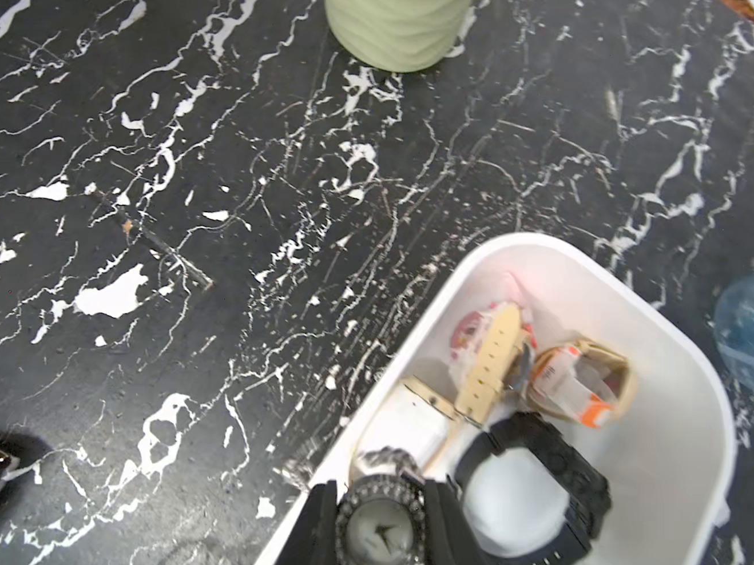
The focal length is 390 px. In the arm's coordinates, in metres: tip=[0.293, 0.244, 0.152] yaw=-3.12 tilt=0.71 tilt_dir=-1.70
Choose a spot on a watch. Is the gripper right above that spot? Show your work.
Watch: pixel (527, 432)
Spot straight below the gripper: (405, 504)
Offset right in the image: about 0.089 m
Offset up in the image: about 0.003 m
Image right, in the arm's axes = (cos(yaw), sin(yaw)) = (cos(-3.12), sin(-3.12)) = (-1.000, -0.022)
Image up, in the arm's axes = (-sin(yaw), cos(yaw)) = (0.022, -1.000)
Move = offset right * image right + offset up * image up = 0.089 * (-1.000, -0.022) + 0.003 * (0.022, -1.000) = (-0.089, -0.005) m
New position = tip + move = (0.293, 0.244) + (-0.089, -0.005) = (0.204, 0.239) m
Length of the move = sqrt((-0.089)^2 + (-0.005)^2) = 0.089 m
Lined up (within 0.02 m)? 0.089 >= 0.02, so no
